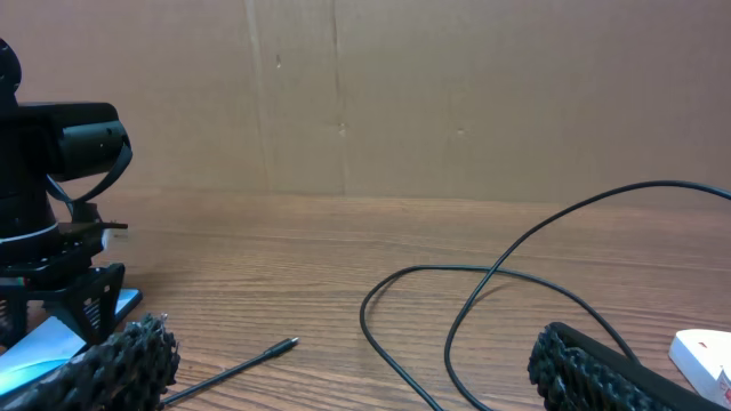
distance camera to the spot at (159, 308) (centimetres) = 41
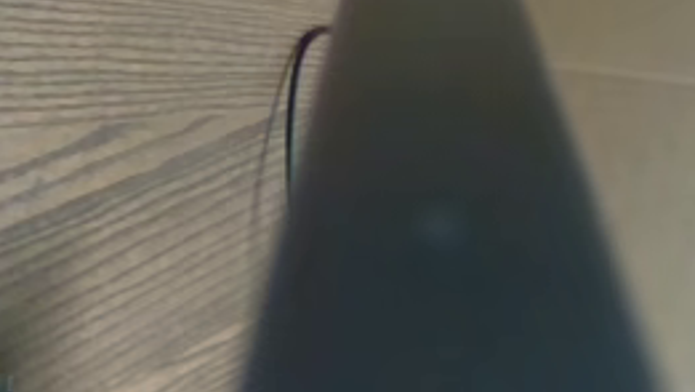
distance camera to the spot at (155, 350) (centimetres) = 41
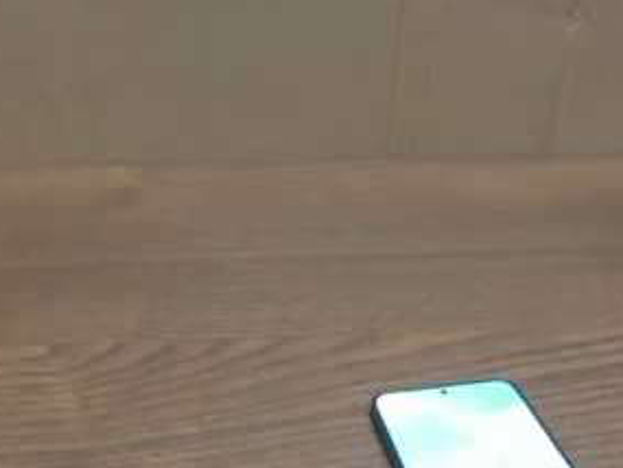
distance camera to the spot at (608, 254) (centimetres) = 50
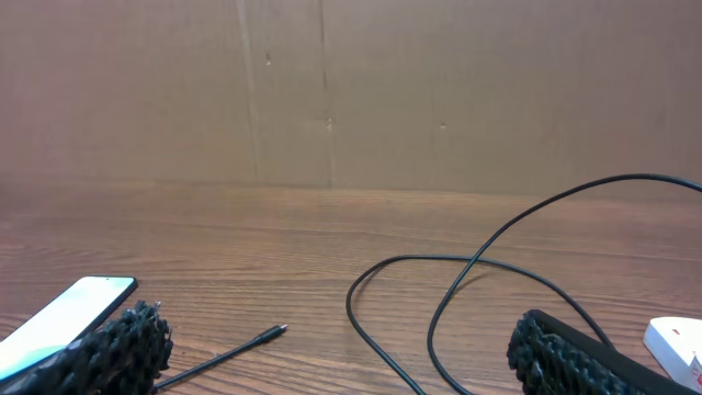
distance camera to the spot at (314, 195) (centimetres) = 63
